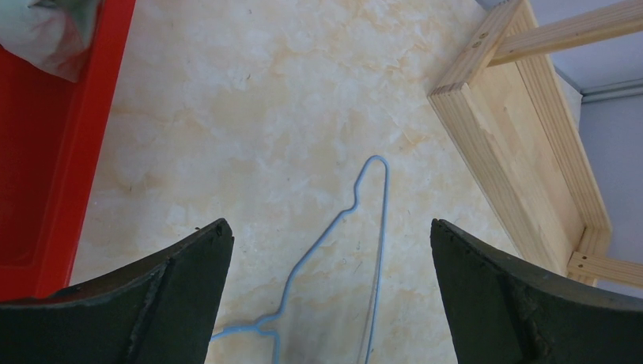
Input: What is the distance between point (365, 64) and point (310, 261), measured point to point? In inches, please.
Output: 9.1
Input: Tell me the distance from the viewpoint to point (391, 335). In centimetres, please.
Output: 42.5
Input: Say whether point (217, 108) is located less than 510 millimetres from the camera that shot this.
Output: Yes
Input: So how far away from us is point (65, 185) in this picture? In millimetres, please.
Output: 189
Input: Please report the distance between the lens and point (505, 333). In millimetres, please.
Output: 85
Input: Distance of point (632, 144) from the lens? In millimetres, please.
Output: 729
